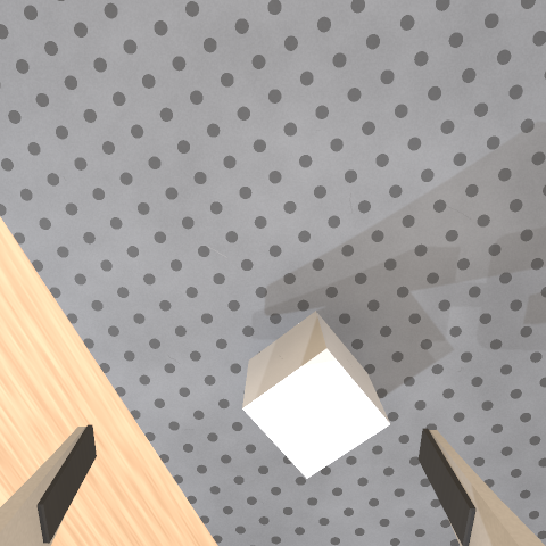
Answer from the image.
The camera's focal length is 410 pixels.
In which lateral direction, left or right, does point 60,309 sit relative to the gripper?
I'm going with left.

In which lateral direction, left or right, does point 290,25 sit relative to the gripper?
I'm going with right.

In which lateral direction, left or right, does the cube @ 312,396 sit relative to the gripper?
I'm going with right.

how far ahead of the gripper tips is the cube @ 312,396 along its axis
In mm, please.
About 25 millimetres, forward only.

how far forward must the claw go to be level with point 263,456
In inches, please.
Approximately 2.5 inches.

